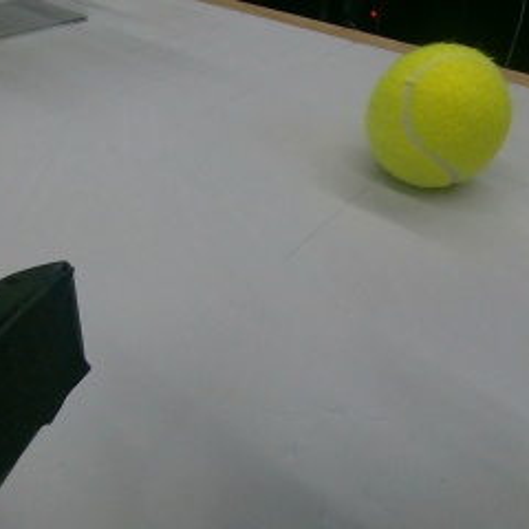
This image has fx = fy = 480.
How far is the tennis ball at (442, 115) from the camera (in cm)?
20.7
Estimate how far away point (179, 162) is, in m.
0.250
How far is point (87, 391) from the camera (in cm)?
14.6
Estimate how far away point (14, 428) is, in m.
0.069
